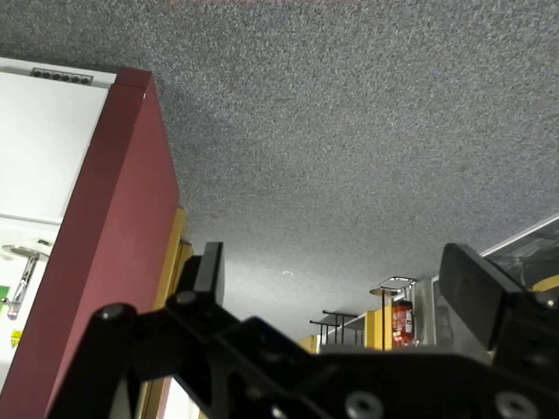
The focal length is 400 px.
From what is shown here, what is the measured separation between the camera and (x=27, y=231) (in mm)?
1607

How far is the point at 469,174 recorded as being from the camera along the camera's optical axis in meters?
2.540

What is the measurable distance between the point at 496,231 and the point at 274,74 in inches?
91.76

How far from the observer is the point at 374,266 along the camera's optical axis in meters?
4.350

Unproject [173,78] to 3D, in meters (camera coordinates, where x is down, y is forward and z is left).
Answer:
(-0.660, 1.971, 0.535)

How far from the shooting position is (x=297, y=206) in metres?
3.201

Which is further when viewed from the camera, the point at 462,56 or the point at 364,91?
the point at 364,91

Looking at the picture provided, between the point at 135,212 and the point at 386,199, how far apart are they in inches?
70.58

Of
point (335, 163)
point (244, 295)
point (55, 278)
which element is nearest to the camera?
point (55, 278)

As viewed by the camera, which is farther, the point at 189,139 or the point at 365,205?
the point at 365,205

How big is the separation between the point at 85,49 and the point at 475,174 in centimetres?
229.9

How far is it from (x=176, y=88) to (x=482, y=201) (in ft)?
7.085

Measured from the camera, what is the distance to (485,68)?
177.2 cm

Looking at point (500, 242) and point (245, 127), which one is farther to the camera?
point (500, 242)

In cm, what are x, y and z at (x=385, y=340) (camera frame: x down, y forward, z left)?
(171.4, 529.9, -137.7)

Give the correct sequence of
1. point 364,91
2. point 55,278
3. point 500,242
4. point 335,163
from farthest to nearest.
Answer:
point 500,242 > point 335,163 > point 364,91 > point 55,278

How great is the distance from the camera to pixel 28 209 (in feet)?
5.165

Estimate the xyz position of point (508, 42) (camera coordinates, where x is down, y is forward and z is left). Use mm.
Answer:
(-664, 1639, -901)

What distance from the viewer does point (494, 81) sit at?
1.832 meters

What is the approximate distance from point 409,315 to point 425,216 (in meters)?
1.956

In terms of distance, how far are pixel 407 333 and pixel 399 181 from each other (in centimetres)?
257.4

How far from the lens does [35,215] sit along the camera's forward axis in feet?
5.150

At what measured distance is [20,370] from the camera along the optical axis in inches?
52.54
